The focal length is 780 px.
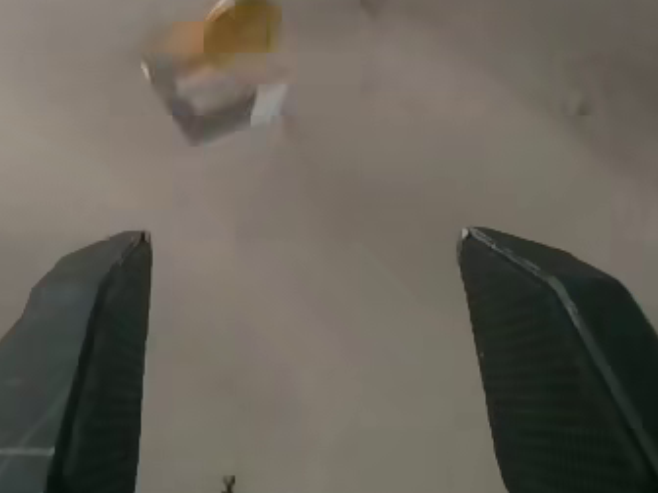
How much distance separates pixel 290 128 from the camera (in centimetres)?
21.7

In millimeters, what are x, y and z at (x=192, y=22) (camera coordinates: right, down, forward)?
(-40, -65, 221)

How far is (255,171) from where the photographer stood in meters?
0.208

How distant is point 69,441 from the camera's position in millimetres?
61

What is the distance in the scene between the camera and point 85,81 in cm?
20.5

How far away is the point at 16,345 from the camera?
0.225 feet

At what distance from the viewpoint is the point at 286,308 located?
0.193 meters

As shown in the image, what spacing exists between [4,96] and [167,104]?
43mm

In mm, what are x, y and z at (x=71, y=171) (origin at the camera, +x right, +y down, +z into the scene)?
(-66, -19, 193)

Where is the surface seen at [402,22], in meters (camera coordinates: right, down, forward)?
(0.023, -0.070, 0.245)

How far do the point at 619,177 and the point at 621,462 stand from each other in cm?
19.1

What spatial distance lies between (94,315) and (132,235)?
23mm

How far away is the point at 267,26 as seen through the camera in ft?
0.703

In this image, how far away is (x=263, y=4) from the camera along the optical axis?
20.8cm

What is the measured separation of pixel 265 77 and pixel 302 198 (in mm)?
39

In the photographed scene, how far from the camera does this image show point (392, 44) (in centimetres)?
24.1

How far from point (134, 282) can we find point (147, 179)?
114 millimetres

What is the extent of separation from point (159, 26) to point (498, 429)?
16.6cm
